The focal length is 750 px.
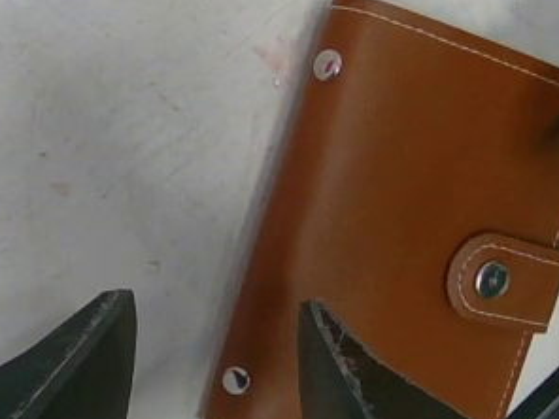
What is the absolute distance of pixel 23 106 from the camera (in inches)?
5.75

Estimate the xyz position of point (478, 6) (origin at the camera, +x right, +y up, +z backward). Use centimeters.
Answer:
(4.8, 4.9, -18.4)

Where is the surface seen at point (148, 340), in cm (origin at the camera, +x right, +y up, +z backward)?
(-3.0, -3.0, -16.7)

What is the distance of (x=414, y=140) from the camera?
6.58 inches

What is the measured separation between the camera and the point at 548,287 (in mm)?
188

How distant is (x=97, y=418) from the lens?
0.369 ft

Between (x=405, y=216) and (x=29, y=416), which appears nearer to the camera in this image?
(x=29, y=416)

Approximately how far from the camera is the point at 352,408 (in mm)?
90

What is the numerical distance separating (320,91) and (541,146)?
0.190 ft

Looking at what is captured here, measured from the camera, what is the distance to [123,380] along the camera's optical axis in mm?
138

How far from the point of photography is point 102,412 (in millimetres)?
118

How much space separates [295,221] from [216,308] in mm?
28

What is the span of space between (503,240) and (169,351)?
0.083m

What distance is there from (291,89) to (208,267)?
0.044 metres

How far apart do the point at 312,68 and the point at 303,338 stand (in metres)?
0.061

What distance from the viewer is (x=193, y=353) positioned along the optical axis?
0.172 m

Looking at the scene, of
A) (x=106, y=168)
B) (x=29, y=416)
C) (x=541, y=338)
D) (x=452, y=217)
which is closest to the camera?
(x=29, y=416)

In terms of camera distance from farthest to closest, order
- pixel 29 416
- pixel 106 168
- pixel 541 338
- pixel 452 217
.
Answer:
1. pixel 541 338
2. pixel 452 217
3. pixel 106 168
4. pixel 29 416

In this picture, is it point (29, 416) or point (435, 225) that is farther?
point (435, 225)

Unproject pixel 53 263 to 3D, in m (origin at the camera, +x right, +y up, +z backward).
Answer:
(-0.048, -0.011, -0.155)

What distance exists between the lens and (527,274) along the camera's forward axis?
0.603 ft

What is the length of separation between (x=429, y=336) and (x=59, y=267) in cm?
8.9
